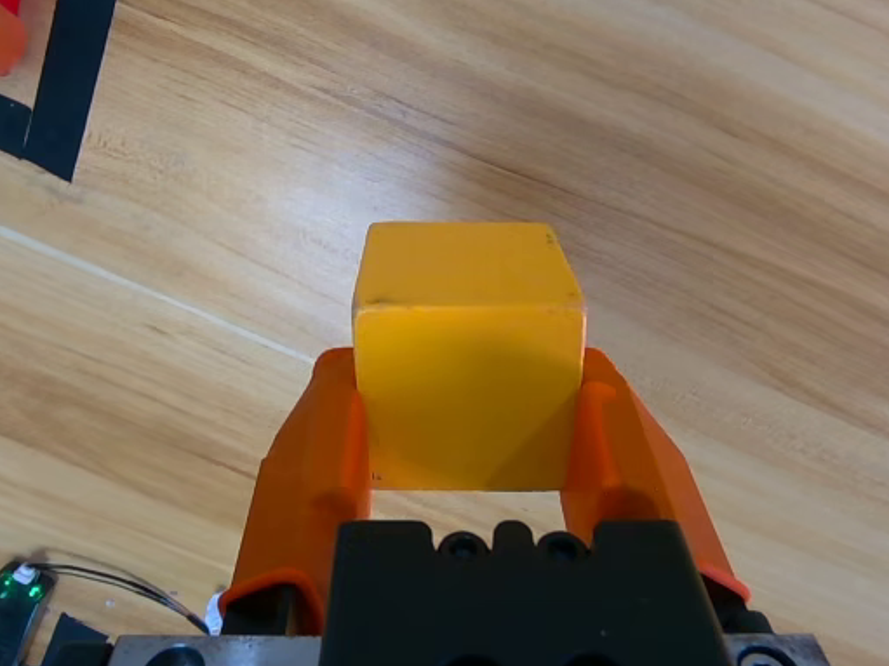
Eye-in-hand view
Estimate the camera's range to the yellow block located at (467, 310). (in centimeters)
11.8 cm

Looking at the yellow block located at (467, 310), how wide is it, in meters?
0.040 m

